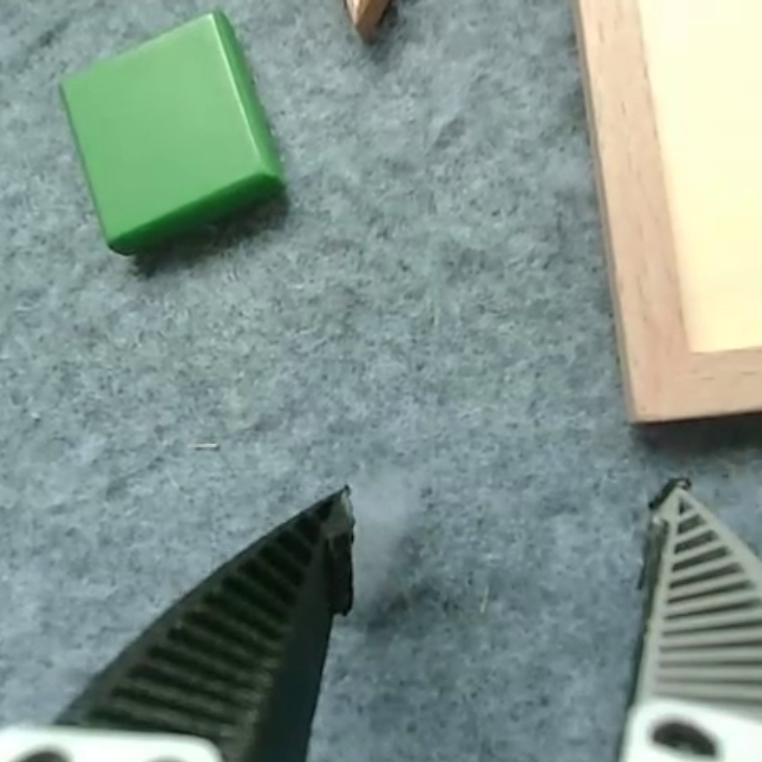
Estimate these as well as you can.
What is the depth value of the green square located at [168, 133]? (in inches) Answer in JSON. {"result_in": 5.5}
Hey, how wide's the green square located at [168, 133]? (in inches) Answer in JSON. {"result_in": 1.4}
